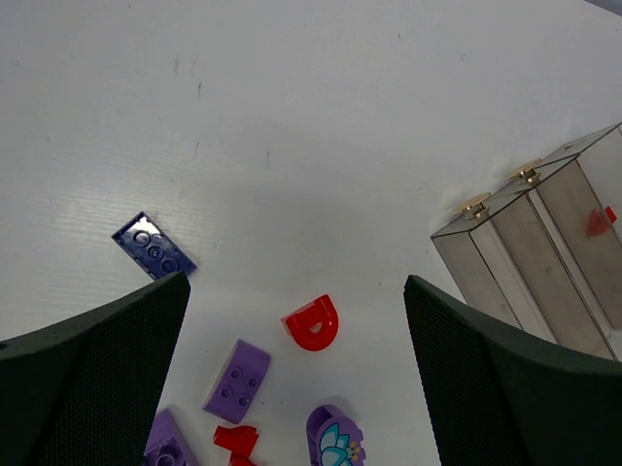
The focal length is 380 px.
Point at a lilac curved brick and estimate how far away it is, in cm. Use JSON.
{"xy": [236, 381], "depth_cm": 30.2}
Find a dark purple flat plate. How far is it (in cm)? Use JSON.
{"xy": [155, 246], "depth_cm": 30.5}
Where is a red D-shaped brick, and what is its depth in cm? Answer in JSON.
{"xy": [313, 323], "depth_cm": 32.9}
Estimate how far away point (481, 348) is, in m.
0.08
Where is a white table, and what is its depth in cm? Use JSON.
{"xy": [292, 96], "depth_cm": 36.2}
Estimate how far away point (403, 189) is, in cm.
38.5
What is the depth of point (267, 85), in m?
0.36
